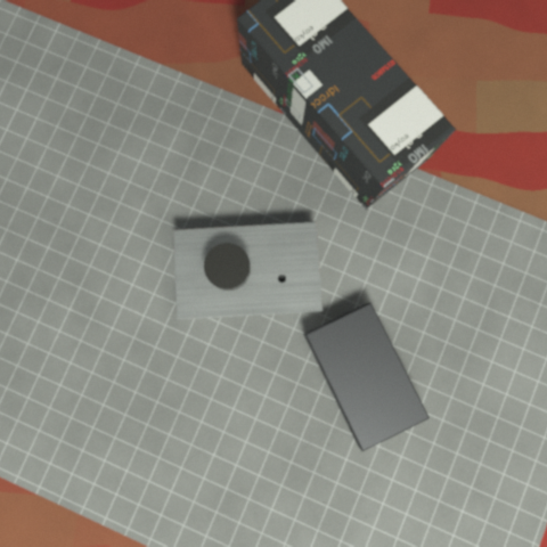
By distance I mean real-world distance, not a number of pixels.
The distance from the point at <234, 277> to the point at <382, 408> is 4 inches.
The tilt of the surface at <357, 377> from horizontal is 0°.
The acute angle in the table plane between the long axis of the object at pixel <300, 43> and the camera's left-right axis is 51°.
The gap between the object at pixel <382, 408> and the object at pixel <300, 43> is 2 inches.
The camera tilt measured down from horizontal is 84°.
